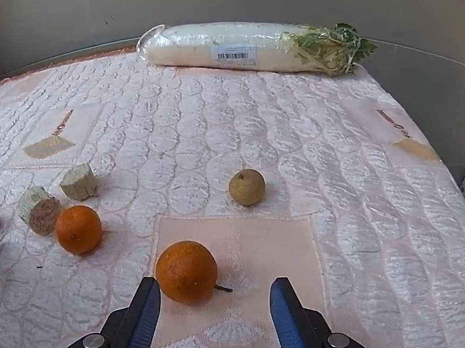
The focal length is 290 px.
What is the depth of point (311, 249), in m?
0.169
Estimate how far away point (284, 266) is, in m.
0.163
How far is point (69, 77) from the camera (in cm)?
43.6
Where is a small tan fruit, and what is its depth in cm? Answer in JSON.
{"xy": [246, 186], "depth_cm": 18.7}
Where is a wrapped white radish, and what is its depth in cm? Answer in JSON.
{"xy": [245, 47], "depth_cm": 32.8}
